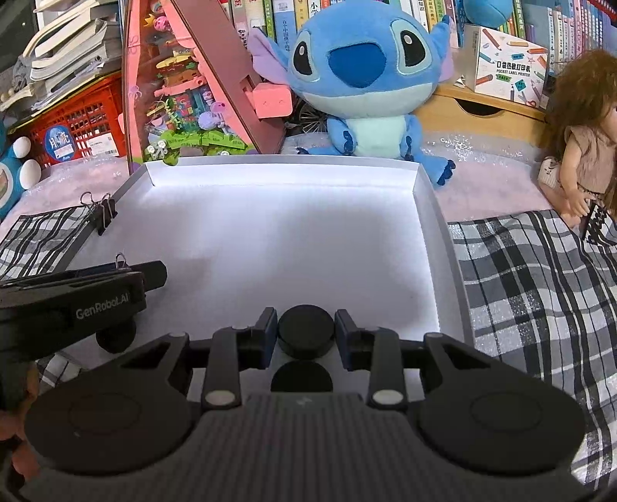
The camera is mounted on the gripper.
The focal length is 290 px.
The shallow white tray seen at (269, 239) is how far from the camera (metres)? Around 0.226 m.
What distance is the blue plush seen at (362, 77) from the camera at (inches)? 8.1 in from the camera.
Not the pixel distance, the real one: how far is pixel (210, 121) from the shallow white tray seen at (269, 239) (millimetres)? It's about 144 mm.
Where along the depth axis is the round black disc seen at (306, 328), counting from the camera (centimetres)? 16.2 cm from the camera.
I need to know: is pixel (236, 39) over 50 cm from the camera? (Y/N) N
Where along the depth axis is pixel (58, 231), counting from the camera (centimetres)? About 25.8 cm.
